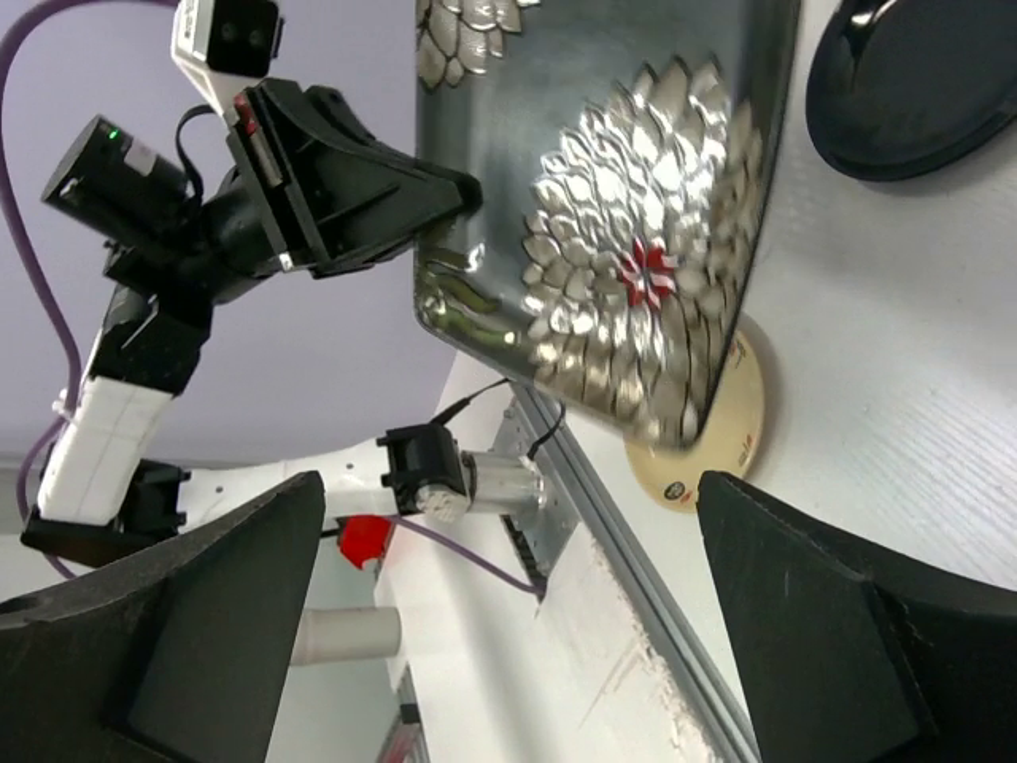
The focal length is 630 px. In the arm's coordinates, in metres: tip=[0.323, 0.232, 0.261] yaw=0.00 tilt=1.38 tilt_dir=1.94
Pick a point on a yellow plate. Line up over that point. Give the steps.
Yellow plate: pixel (669, 476)
Spot straight below the gripper: right of the picture
Gap right in the picture ~ -0.242 m
Gap up in the picture ~ 0.057 m
Picture right, in the arm's axes = (cos(yaw), sin(yaw)) = (cos(0.00), sin(0.00)) = (1.000, 0.000)
Picture up, in the arm's axes = (-sin(yaw), cos(yaw)) = (0.000, 1.000)
Move = gap right * picture right + gap up * picture up = -0.242 * (1.000, 0.000) + 0.057 * (0.000, 1.000) = (-0.242, 0.057) m
Target = tip + move = (0.323, 0.232) + (-0.242, 0.057) = (0.081, 0.289) m
Distance to move = sqrt((-0.242)**2 + 0.057**2) = 0.249 m
Lined up already (within 0.02 m)? 0.249 >= 0.02, so no
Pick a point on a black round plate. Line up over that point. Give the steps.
Black round plate: pixel (912, 78)
Spot straight below the gripper: right of the picture
Gap right in the picture ~ -0.008 m
Gap up in the picture ~ 0.246 m
Picture right, in the arm's axes = (cos(yaw), sin(yaw)) = (cos(0.00), sin(0.00)) = (1.000, 0.000)
Picture up, in the arm's axes = (-sin(yaw), cos(yaw)) = (0.000, 1.000)
Move = gap right * picture right + gap up * picture up = -0.008 * (1.000, 0.000) + 0.246 * (0.000, 1.000) = (-0.008, 0.246) m
Target = tip + move = (0.323, 0.232) + (-0.008, 0.246) = (0.315, 0.478) m
Distance to move = sqrt((-0.008)**2 + 0.246**2) = 0.246 m
Lined up already (within 0.02 m)? 0.246 >= 0.02, so no
